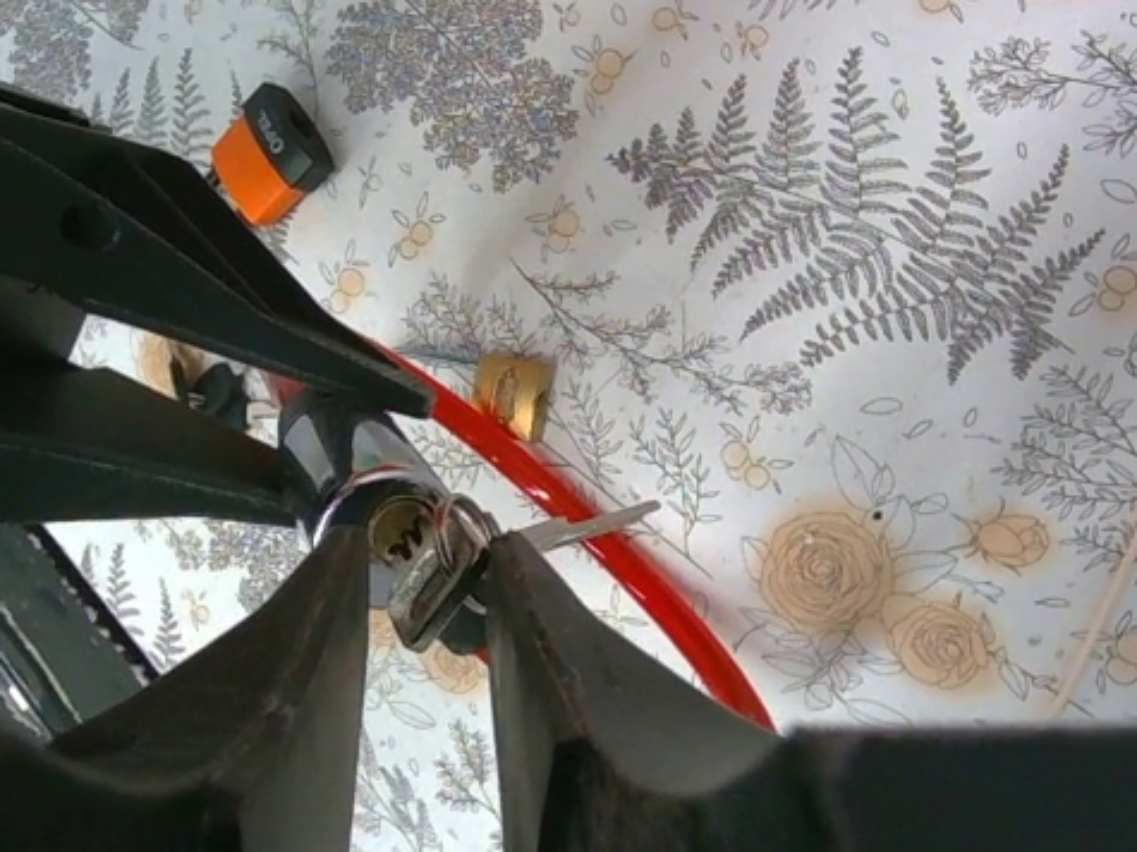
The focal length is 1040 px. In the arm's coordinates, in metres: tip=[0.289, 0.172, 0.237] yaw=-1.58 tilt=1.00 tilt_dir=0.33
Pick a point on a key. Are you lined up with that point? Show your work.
Key: at (439, 558)
Going straight down, the gripper lands at: (466, 544)
Error right in the image ≈ -0.004 m
Error up in the image ≈ -0.002 m
Image right, in the arm's axes = (cos(yaw), sin(yaw)) = (cos(-1.58), sin(-1.58)) = (-0.009, -1.000)
Image up, in the arm's axes = (-sin(yaw), cos(yaw)) = (1.000, -0.009)
Move = error right × image right + error up × image up = -0.004 × (-0.009, -1.000) + (-0.002) × (1.000, -0.009) = (-0.002, 0.004) m
New position = tip + move = (0.289, 0.172) + (-0.002, 0.004) = (0.287, 0.176) m
Length of the move = √((-0.002)² + 0.004²) = 0.004 m
Lined up (within 0.02 m)? 0.004 < 0.02, so yes
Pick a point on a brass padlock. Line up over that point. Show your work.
Brass padlock: at (513, 388)
Going straight down, the gripper lands at: (466, 544)
Error right in the image ≈ -0.080 m (measured parallel to the ground, though from here the point appears right of the landing spot)
Error up in the image ≈ 0.041 m
Image right, in the arm's axes = (cos(yaw), sin(yaw)) = (cos(-1.58), sin(-1.58)) = (-0.009, -1.000)
Image up, in the arm's axes = (-sin(yaw), cos(yaw)) = (1.000, -0.009)
Move = error right × image right + error up × image up = -0.080 × (-0.009, -1.000) + 0.041 × (1.000, -0.009) = (0.042, 0.080) m
New position = tip + move = (0.289, 0.172) + (0.042, 0.080) = (0.331, 0.252) m
Length of the move = √(0.042² + 0.080²) = 0.090 m
Lined up already (within 0.02 m)? 0.090 ≥ 0.02, so no
